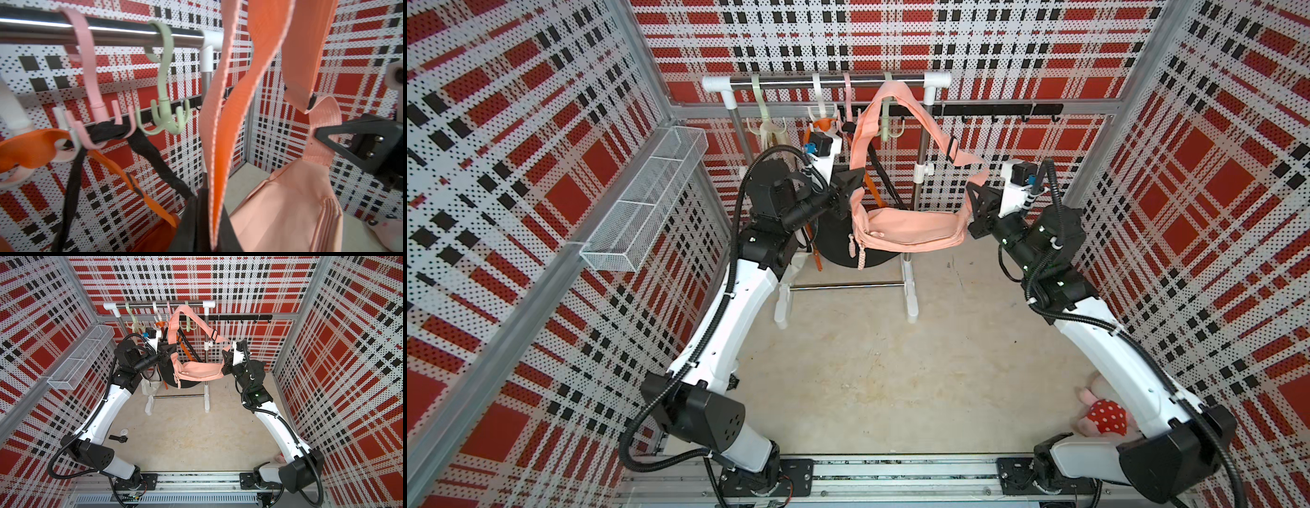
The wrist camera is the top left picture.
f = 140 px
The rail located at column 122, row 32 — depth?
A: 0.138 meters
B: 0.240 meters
A
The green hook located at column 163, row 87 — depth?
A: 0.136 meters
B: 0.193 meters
B
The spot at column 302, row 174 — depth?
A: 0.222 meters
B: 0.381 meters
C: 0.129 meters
A
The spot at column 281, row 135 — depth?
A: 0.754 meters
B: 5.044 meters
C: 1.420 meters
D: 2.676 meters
A
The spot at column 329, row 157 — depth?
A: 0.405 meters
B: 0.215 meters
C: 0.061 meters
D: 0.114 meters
B
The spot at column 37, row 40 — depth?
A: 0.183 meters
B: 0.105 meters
B
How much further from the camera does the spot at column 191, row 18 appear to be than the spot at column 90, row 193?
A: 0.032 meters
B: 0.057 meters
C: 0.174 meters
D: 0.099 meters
B
